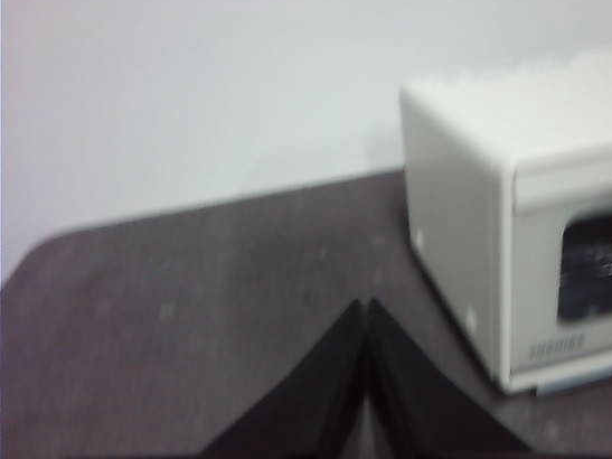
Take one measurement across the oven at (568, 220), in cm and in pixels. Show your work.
True size ≈ 25.1 cm
Edge pixels: (556, 64), (581, 380)
Size in pixels = √((581 - 556)² + (380 - 64)²) = 317 px
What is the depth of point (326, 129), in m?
0.738
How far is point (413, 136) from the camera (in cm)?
43.0
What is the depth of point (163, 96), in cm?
66.8
